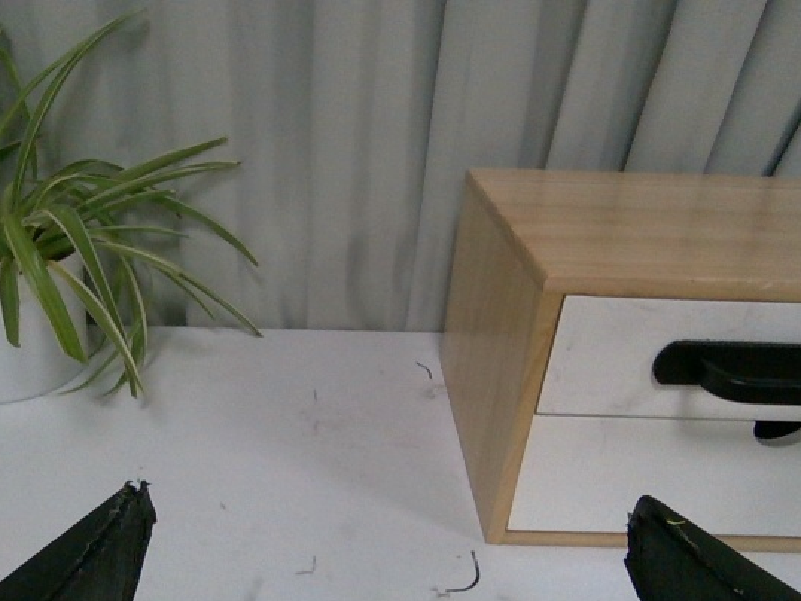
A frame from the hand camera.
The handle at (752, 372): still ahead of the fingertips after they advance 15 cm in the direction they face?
Yes
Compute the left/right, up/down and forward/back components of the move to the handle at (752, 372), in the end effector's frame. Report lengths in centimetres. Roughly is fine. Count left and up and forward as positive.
[-23, -10, 21]
